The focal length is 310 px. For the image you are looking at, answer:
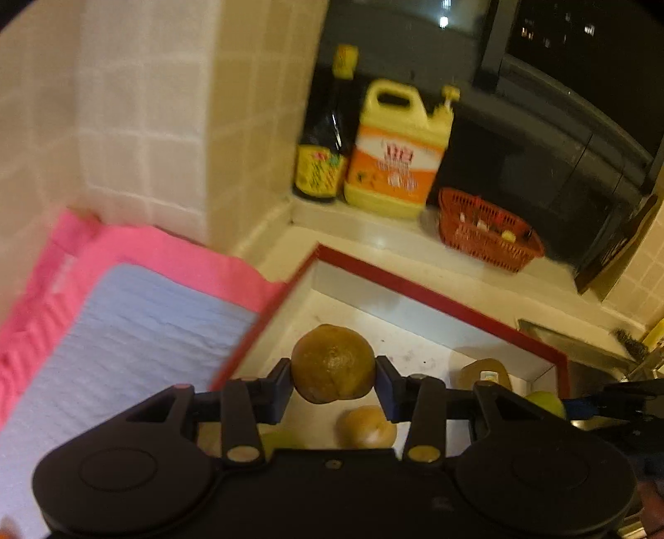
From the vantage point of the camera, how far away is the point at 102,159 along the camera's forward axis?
9.95 inches

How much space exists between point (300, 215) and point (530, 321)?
44.9cm

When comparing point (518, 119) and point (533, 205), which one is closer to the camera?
point (518, 119)

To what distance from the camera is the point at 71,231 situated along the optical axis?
257mm

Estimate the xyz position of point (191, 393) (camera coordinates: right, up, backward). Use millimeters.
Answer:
(-47, -35, -93)

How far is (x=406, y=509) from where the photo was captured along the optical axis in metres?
0.04

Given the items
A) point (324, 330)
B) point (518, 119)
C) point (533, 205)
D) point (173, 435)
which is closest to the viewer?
point (173, 435)

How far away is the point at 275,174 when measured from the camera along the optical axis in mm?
420

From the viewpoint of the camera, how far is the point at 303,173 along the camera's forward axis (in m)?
0.48

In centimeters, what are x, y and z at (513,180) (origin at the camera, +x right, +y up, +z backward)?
(33.6, 20.5, -47.9)

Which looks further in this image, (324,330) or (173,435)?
(324,330)

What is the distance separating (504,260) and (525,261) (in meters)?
0.04

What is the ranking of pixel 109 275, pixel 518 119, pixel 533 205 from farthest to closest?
1. pixel 533 205
2. pixel 518 119
3. pixel 109 275

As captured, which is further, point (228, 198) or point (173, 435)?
point (228, 198)

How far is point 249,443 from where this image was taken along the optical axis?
63mm

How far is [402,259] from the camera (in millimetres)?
517

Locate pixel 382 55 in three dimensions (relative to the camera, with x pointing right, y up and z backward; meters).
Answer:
(0.079, 0.370, -0.379)

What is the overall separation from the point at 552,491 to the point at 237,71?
0.32m

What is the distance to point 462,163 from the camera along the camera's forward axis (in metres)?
0.49

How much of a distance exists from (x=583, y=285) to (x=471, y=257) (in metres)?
0.30

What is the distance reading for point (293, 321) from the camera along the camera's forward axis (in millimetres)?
314

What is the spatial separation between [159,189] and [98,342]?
17.0 centimetres

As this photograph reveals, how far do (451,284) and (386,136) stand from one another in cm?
26.2
